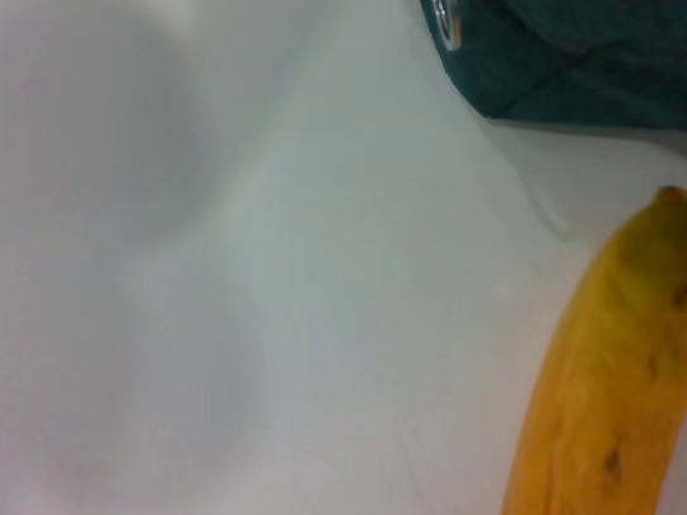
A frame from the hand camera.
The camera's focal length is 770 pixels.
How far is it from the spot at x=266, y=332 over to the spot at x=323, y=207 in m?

A string stretched from the spot at x=266, y=332 to the spot at x=323, y=207 would measure 0.044 m.

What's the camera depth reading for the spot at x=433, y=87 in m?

In this image, the depth of the spot at x=433, y=87 is roughly 0.255 m.

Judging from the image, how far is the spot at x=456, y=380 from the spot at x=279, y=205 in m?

The spot at x=456, y=380 and the spot at x=279, y=205 are 0.080 m apart.

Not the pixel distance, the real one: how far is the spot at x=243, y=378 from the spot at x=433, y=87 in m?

The Euclidean distance from the spot at x=243, y=378 to the spot at x=433, y=87 measures 0.113 m.

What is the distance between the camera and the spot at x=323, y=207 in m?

From the lens, the spot at x=323, y=207 is about 0.250 m away.

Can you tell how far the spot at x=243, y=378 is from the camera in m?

The camera is separated from the spot at x=243, y=378 by 0.240 m.

